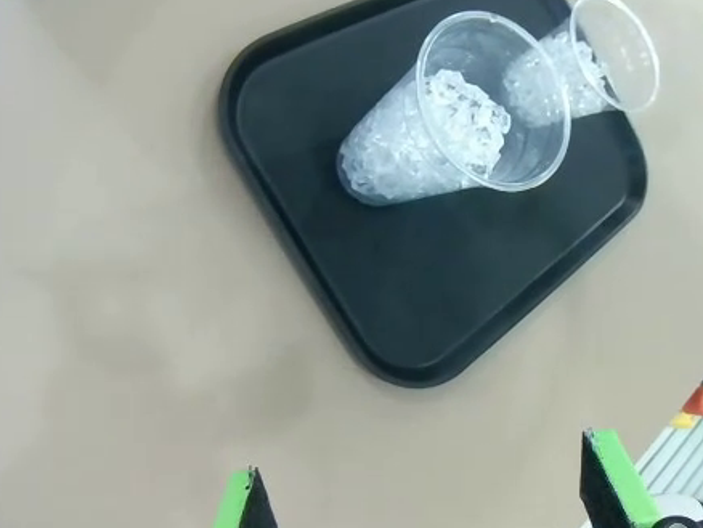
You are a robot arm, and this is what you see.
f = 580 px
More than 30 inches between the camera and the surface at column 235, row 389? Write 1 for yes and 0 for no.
0
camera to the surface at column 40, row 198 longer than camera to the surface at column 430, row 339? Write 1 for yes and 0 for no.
0
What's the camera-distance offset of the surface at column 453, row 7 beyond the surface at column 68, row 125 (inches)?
4.4 inches
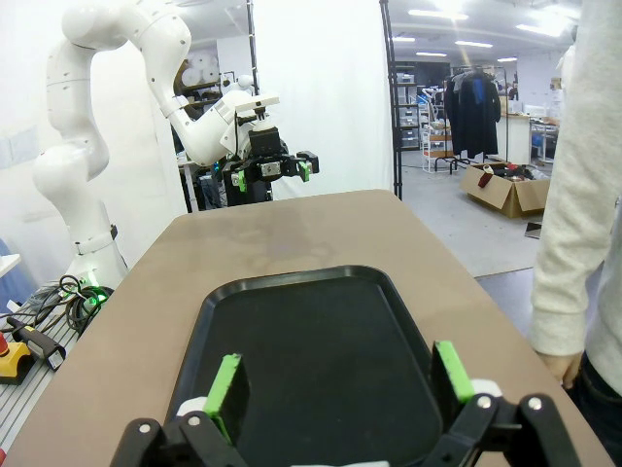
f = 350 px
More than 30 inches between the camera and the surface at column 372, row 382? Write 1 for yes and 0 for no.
0
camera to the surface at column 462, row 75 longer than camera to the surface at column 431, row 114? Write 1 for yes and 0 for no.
0
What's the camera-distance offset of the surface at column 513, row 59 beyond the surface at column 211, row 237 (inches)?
147.3 inches
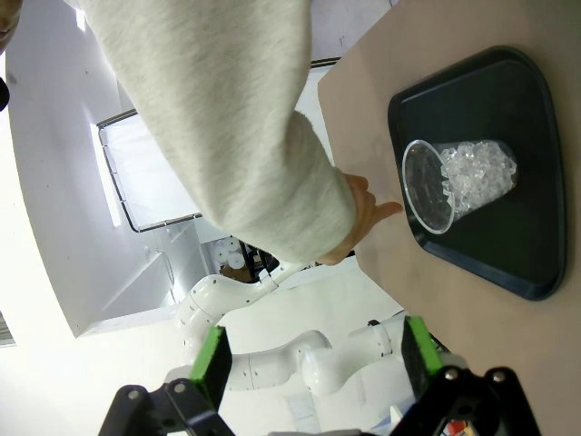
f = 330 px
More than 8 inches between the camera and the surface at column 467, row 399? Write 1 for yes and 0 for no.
0
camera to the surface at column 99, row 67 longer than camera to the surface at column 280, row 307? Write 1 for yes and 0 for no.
1
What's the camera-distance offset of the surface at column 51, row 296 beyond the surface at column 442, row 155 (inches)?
54.6 inches
